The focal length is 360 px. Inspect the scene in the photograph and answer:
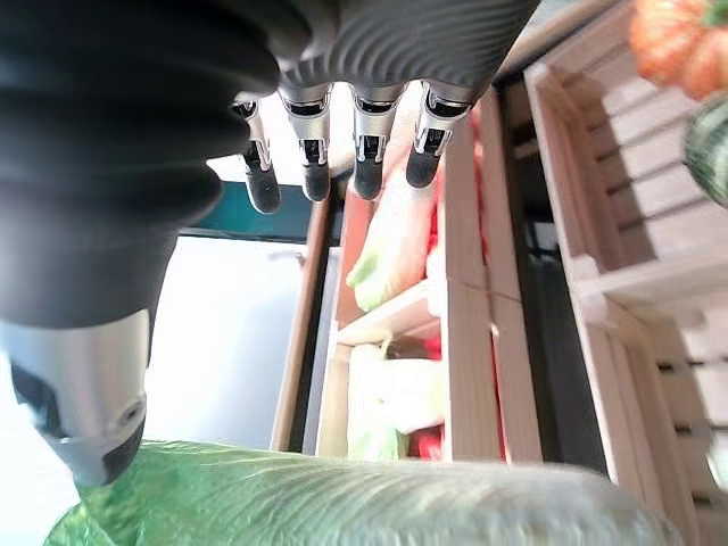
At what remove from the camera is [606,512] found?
101mm

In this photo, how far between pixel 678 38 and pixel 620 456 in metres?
0.56

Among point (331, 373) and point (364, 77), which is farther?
point (331, 373)

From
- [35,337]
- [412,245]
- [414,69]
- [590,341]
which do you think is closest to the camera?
[35,337]

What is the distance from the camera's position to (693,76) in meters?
0.49

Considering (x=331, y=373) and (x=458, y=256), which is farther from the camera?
(x=331, y=373)

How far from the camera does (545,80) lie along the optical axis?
26.53 inches

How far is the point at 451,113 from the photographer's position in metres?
0.13

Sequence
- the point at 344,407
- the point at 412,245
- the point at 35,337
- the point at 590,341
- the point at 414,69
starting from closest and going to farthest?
the point at 35,337 < the point at 414,69 < the point at 590,341 < the point at 412,245 < the point at 344,407

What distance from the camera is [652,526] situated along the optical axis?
102mm

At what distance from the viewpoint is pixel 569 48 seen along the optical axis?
645 mm

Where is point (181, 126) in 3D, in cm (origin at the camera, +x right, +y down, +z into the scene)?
(-2.4, -2.3, 5.2)

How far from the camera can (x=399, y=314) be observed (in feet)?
1.92

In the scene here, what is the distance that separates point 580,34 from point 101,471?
0.86 metres

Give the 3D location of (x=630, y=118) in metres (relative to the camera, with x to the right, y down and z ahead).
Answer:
(0.496, -0.296, 0.638)

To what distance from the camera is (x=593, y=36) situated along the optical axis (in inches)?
24.48

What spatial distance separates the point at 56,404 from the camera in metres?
0.06

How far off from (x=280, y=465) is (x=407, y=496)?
0.119ft

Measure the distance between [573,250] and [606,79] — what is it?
39.3cm

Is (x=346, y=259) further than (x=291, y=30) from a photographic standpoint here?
Yes

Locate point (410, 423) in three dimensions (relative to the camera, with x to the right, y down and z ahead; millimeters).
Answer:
(90, 190, 514)
